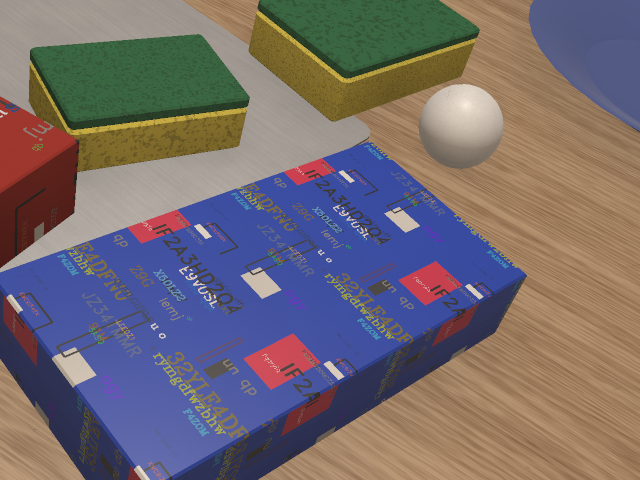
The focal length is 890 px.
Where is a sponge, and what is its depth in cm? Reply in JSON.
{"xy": [138, 98], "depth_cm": 38.7}
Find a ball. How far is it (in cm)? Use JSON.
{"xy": [461, 126], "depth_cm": 43.3}
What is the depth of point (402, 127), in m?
0.480
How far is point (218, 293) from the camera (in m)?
0.306
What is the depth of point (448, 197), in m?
0.444
